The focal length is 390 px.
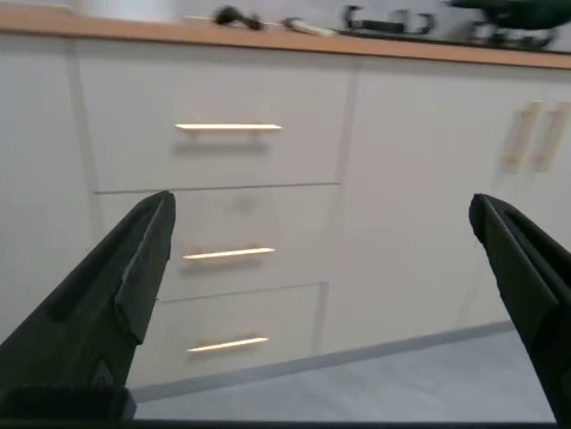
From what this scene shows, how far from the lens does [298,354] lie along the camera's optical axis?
923 millimetres

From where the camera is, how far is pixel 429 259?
0.891 metres

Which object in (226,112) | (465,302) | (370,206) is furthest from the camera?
(465,302)

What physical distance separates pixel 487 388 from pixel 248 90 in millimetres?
904

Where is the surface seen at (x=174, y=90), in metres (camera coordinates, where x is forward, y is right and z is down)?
(0.557, -0.157, -0.175)

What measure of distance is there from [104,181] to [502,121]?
726 mm

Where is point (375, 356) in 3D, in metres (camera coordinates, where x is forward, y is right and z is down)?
(1.020, 0.236, 0.373)

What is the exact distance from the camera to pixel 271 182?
676mm

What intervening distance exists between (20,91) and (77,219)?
0.647 ft

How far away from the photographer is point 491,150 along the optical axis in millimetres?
782

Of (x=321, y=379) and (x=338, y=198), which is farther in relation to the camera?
(x=321, y=379)

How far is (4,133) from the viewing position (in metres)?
0.526

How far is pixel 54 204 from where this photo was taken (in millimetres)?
592

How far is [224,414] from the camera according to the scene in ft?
2.841

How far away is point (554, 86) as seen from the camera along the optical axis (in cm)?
74.9

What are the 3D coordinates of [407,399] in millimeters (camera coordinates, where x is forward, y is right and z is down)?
(914, 289, 437)

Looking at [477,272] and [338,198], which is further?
[477,272]

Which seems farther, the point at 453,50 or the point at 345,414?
the point at 345,414

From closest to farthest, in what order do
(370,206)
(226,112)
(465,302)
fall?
(226,112) < (370,206) < (465,302)

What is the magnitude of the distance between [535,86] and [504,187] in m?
0.219

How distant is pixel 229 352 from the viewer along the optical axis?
2.798 ft

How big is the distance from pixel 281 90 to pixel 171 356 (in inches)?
22.54

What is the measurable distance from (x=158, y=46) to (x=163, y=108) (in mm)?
83
